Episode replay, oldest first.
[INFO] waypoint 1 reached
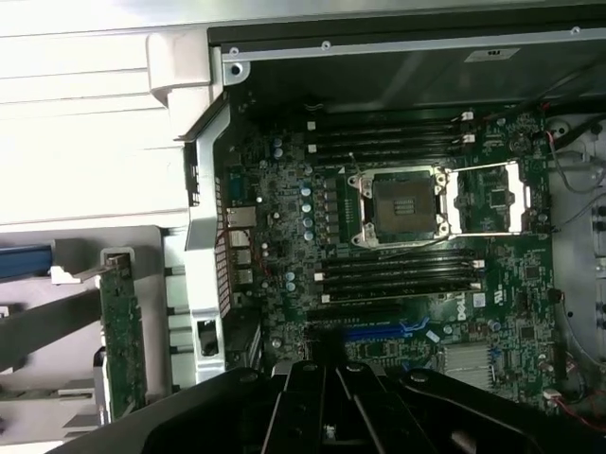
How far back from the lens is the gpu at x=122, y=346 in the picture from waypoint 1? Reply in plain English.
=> Roughly 0.31 m from the viewpoint.
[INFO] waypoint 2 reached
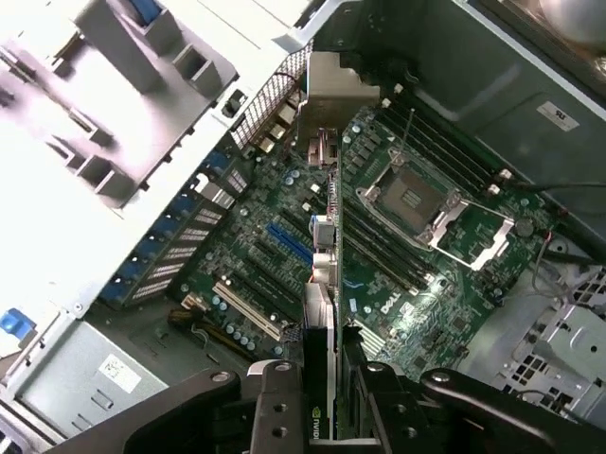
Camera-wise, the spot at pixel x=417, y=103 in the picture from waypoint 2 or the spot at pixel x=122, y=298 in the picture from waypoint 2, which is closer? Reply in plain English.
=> The spot at pixel x=122, y=298 in the picture from waypoint 2, it seems.
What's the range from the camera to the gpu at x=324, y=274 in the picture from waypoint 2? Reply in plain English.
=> Approximately 0.16 m.
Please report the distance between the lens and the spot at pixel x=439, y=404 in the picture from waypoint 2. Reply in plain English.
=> Close to 0.10 m.
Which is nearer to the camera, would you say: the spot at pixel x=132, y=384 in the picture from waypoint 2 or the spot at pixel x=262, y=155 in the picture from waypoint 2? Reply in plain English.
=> That would be the spot at pixel x=132, y=384 in the picture from waypoint 2.
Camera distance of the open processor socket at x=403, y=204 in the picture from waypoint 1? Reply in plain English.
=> Depth: 0.35 m.
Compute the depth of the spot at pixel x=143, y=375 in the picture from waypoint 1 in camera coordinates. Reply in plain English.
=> Around 0.34 m.
